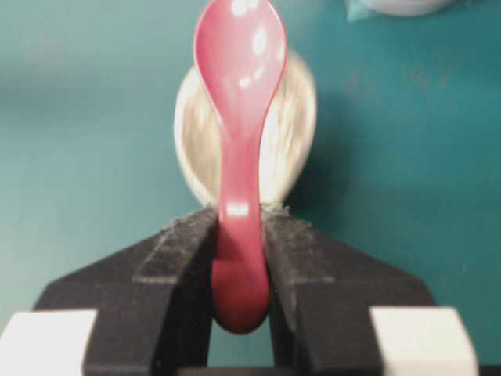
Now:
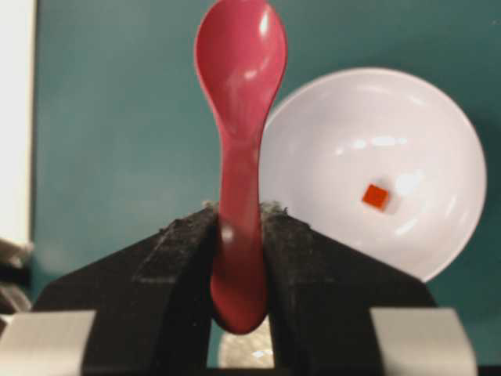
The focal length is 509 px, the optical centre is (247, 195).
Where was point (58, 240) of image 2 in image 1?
out of view
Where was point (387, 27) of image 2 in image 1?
out of view
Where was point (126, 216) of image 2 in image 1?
out of view
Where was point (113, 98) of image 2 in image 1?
out of view
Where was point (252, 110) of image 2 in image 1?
moved
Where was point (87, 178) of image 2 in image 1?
out of view
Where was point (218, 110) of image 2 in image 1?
moved
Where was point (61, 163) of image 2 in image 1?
out of view
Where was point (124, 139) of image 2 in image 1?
out of view
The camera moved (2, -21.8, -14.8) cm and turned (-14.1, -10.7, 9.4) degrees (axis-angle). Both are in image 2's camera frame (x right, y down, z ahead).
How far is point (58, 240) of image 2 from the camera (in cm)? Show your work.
In image 1: out of view, so can't triangulate
Estimated depth ≈ 50.0 cm
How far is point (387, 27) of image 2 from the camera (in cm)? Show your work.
In image 1: out of view, so can't triangulate
Estimated depth ≈ 42.3 cm
